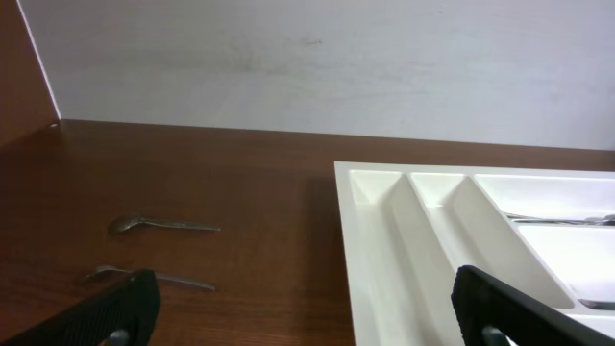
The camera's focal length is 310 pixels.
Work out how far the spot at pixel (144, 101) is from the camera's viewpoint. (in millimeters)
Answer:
619
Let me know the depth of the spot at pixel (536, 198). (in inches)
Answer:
16
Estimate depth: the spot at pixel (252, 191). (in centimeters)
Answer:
44
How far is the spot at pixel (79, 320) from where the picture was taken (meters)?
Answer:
0.06
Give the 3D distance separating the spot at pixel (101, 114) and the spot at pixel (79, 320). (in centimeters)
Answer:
71
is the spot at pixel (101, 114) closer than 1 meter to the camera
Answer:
Yes
